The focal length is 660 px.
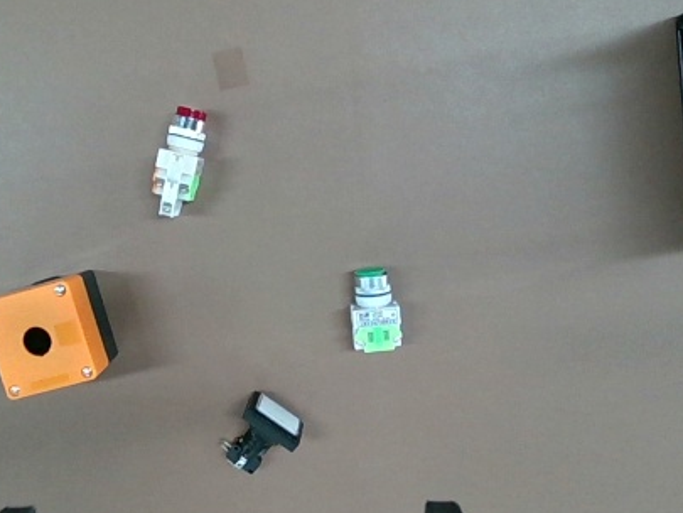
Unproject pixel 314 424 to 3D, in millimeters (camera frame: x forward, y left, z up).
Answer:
(546, 23, -141)

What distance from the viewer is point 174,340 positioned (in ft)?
1.731

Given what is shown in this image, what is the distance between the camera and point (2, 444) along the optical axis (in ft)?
1.730

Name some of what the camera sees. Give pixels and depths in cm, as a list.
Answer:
- orange box [48,334]: 46.2 cm
- red button [182,164]: 47.8 cm

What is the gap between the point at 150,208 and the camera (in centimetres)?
51.2

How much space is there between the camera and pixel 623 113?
53.2 centimetres

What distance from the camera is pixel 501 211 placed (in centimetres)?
53.5

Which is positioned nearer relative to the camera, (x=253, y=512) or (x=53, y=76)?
(x=53, y=76)

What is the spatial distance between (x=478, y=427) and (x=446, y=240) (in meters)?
0.161

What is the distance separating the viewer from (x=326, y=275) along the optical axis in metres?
0.530

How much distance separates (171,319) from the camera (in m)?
0.525

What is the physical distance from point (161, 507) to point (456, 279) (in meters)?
0.316

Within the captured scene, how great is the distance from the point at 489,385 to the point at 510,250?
11.3 centimetres

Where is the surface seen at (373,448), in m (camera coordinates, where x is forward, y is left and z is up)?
(0.552, -0.026, -0.162)

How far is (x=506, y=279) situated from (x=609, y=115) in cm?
14.9

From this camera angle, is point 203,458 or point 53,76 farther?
point 203,458

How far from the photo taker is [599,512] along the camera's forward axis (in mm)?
575
